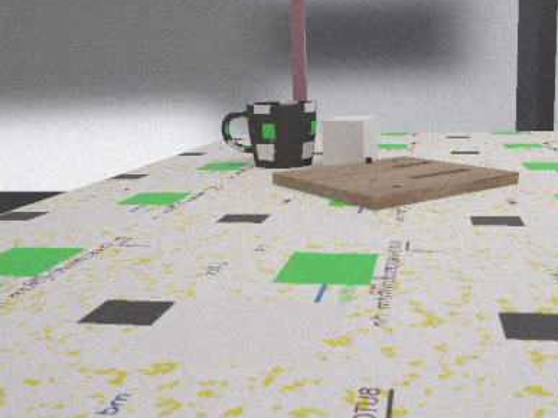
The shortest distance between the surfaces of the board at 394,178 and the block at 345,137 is 0.9 centimetres.
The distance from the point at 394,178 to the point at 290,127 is 18.5 centimetres.
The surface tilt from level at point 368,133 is 90 degrees.
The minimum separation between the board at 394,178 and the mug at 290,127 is 7.4 centimetres.
